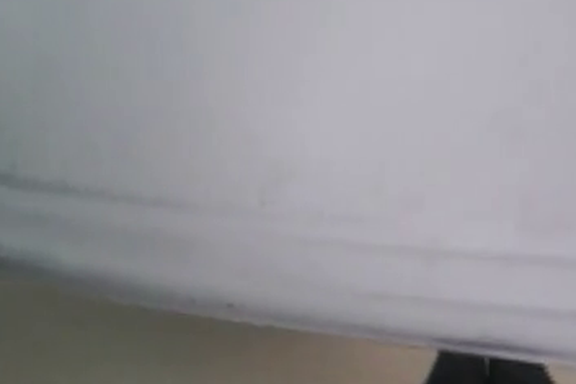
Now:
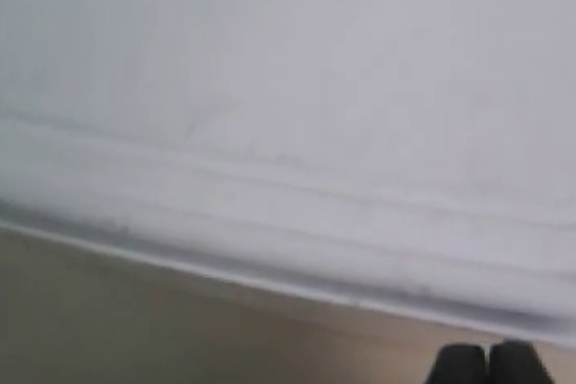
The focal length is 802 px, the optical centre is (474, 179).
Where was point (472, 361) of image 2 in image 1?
on the gripper
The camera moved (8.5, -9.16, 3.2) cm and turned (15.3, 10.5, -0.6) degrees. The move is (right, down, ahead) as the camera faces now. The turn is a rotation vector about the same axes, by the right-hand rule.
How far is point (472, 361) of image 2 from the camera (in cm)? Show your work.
In image 1: it moves with the camera, so can't triangulate
Depth by eye ≈ 10.8 cm
